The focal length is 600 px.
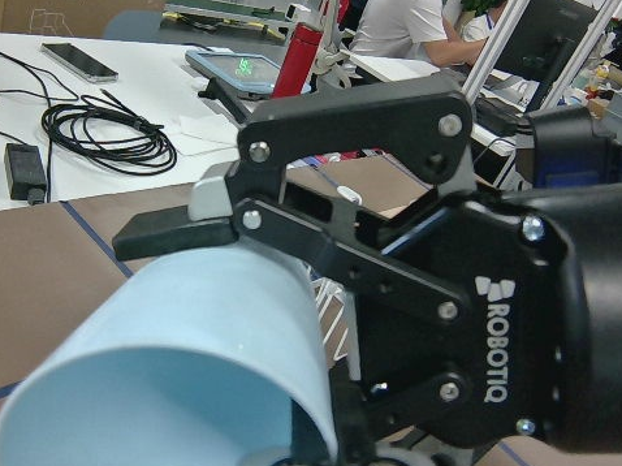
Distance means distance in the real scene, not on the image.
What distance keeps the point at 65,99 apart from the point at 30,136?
0.17m

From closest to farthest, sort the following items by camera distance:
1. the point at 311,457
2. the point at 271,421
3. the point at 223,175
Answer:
the point at 311,457 → the point at 223,175 → the point at 271,421

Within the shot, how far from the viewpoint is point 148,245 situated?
174mm

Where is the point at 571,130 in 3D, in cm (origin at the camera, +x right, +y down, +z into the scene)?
(10.3, -4.1, 24.0)

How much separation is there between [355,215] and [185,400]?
0.257ft

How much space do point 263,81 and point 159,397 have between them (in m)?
1.39

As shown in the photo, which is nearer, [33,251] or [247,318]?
[247,318]

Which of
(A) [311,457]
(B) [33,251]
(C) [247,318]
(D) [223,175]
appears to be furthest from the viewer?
(B) [33,251]

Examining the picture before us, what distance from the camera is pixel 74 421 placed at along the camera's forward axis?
0.17 meters

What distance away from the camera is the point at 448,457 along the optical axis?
0.645ft

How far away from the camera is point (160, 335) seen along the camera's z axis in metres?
0.13

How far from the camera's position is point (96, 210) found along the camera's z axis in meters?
0.74

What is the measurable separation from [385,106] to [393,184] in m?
1.01

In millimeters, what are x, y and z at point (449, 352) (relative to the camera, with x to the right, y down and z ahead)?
(39, 33, 173)

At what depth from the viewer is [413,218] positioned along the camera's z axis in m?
0.17

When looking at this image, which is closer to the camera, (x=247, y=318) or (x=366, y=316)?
(x=247, y=318)

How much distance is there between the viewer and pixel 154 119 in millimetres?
1174

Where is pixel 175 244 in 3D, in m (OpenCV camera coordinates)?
(-0.040, 0.003, 0.175)

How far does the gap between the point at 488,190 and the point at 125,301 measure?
102 mm

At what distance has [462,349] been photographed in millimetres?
172

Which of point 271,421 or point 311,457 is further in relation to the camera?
point 271,421

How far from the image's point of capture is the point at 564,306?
0.509 feet

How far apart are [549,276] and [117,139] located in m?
0.99
